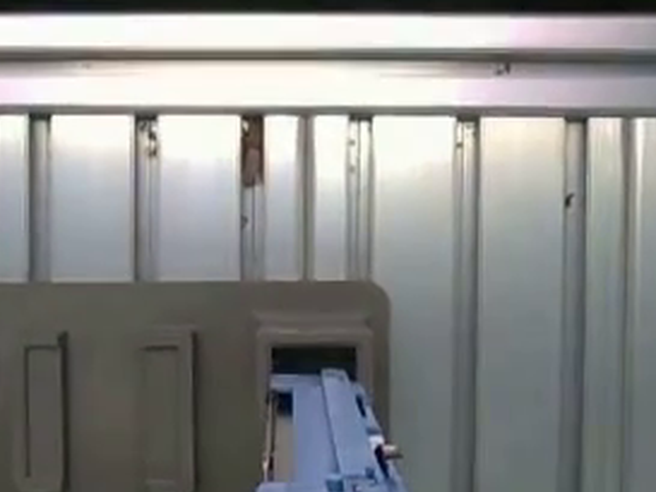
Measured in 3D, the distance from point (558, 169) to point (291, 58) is 4.2 inches.
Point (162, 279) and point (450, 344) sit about 4.3 inches from each other.
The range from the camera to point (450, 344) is 14.1 inches.
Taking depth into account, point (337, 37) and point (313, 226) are 2.8 inches apart.
